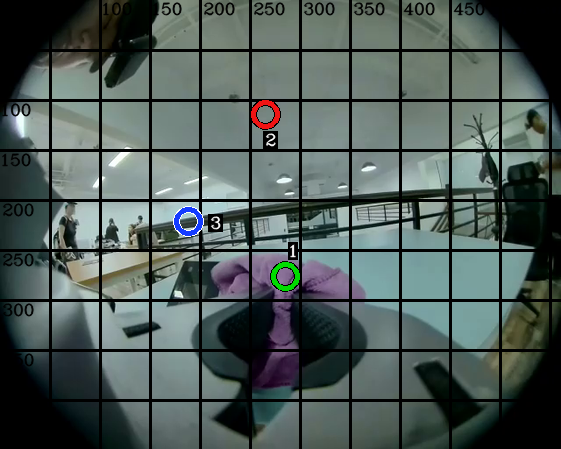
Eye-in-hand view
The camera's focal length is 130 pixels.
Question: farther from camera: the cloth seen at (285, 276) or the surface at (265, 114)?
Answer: The surface at (265, 114) is the farther one.

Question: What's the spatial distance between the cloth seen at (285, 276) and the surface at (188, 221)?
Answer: Roughly 127.5 cm.

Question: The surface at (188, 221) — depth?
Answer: Roughly 105.4 cm.

